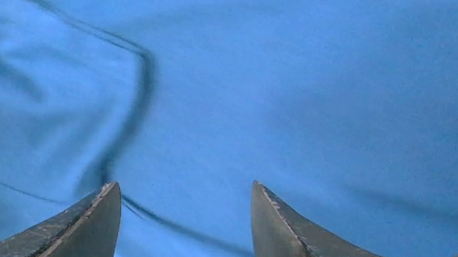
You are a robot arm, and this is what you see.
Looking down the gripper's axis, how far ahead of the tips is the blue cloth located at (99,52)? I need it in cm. 15.9 centimetres
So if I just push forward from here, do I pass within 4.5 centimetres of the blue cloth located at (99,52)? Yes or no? no
